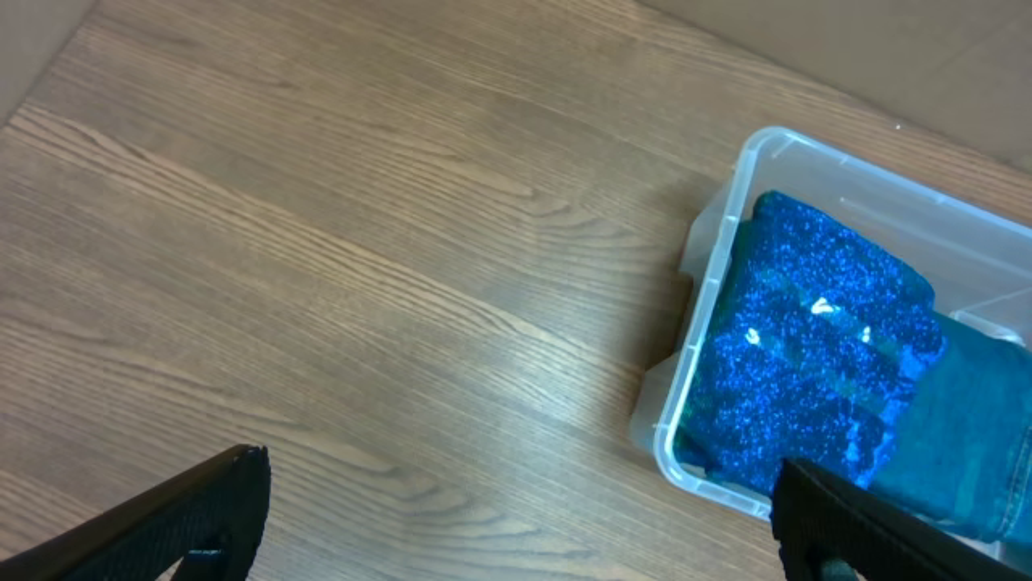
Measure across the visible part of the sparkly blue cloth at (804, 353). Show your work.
Physical span ≈ 15.8 cm
Endpoints: (710, 324), (915, 388)
Apparent span = √((915 - 710)² + (388 - 324)²) = 215 px
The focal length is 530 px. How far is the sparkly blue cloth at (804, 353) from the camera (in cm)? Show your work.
Depth = focal length × physical span / apparent span = 530 × 15.8 / 215 = 38.9 cm
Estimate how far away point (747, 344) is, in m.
0.367
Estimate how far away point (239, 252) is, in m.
0.472
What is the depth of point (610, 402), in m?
0.473
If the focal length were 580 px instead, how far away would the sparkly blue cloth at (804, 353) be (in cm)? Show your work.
Depth = focal length × physical span / apparent span = 580 × 15.8 / 215 = 42.6 cm
